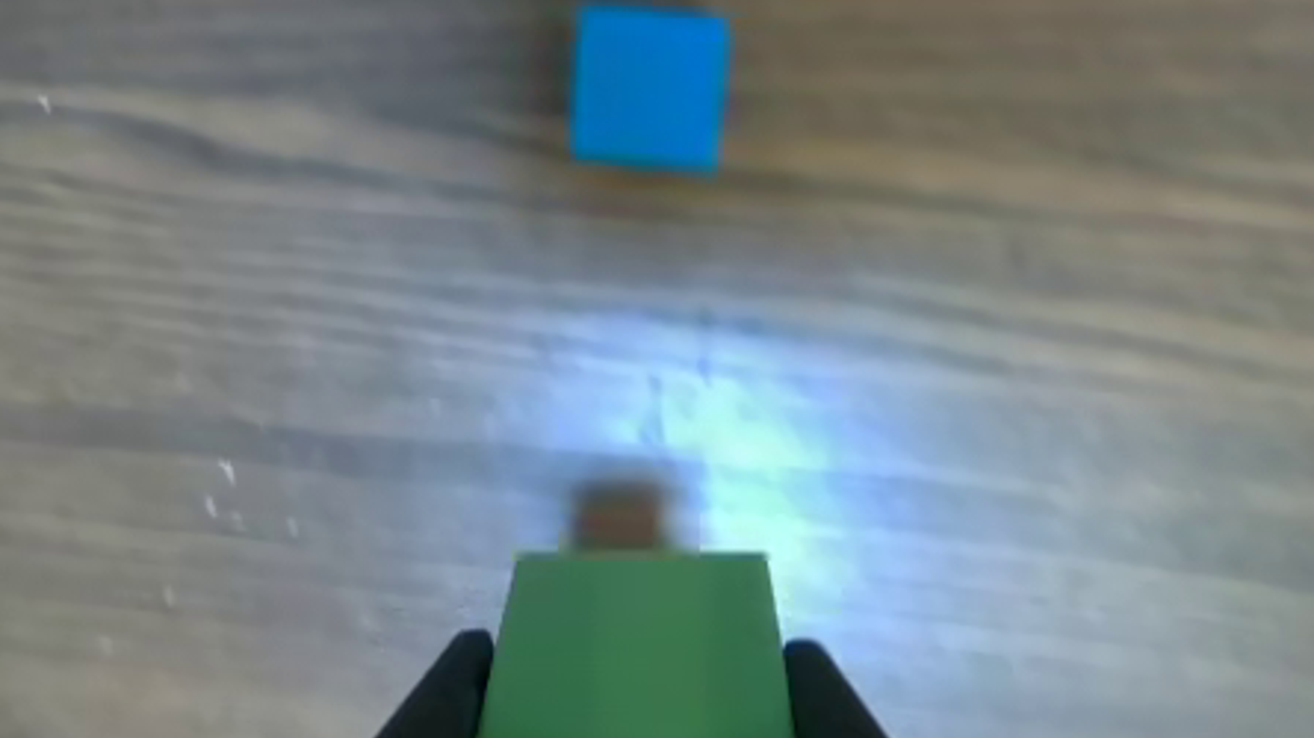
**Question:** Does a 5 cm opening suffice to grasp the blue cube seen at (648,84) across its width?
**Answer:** Yes.

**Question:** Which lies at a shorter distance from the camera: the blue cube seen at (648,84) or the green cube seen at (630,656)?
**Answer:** The green cube.

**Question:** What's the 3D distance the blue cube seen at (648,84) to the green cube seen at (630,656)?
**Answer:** 11.7 cm.

